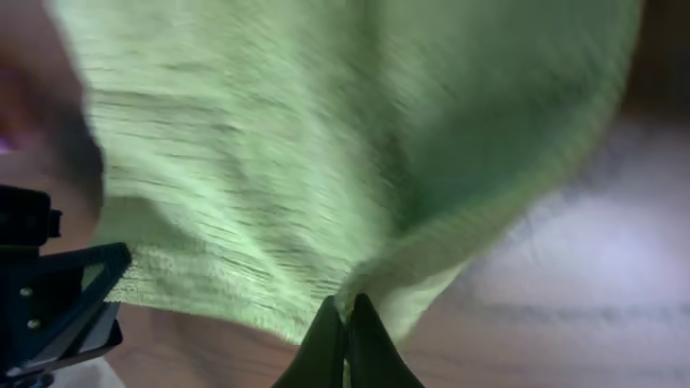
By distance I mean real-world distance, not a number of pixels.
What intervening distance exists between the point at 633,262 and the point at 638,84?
0.05m

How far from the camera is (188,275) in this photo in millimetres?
221

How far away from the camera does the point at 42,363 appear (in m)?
0.21

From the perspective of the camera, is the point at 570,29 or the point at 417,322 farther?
the point at 417,322

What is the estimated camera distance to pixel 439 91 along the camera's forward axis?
0.341ft

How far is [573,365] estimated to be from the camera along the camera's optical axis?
11.9cm

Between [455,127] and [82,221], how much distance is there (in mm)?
436

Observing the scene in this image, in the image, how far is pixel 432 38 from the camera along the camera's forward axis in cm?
9.8

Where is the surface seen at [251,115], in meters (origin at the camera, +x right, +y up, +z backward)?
(-0.039, 0.033, -0.151)

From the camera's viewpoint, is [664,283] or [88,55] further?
[88,55]

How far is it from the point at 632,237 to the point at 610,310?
0.03 m

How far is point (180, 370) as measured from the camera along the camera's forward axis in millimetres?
424

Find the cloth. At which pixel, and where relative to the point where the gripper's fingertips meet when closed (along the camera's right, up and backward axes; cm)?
(345,140), offset (0.2, 5.4, -3.3)

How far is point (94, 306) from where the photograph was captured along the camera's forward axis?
0.707ft

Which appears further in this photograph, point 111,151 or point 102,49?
point 111,151

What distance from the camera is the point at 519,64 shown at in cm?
9.0

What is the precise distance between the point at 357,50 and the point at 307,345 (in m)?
0.09

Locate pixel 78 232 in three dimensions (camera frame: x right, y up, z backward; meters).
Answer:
(-0.318, -0.048, -0.418)
